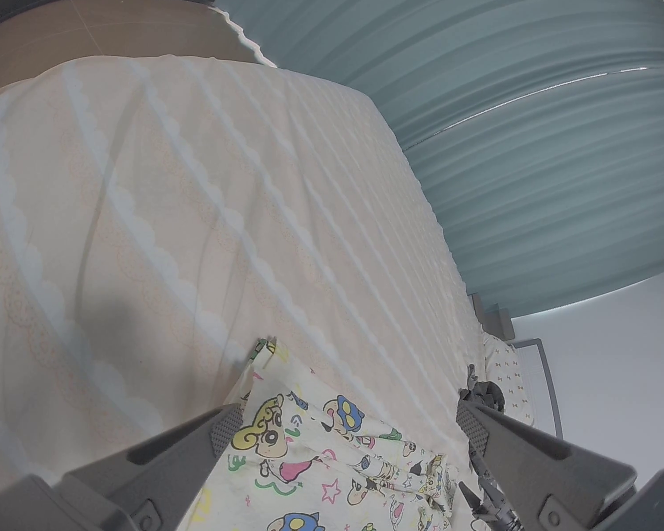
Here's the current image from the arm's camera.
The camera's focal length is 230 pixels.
camera-nearest of the point at 330,441 and the point at 357,421:
The point at 330,441
the point at 280,466/the point at 552,367 closer to camera:
The point at 280,466
lens-to-point at 262,472 distance:
116 millimeters
closest between the point at 556,302 and the point at 526,153:
The point at 526,153
point-to-point distance the point at 552,367–the point at 262,472:
1964 millimeters
distance the point at 280,466 to the point at 556,302:
2297 millimeters
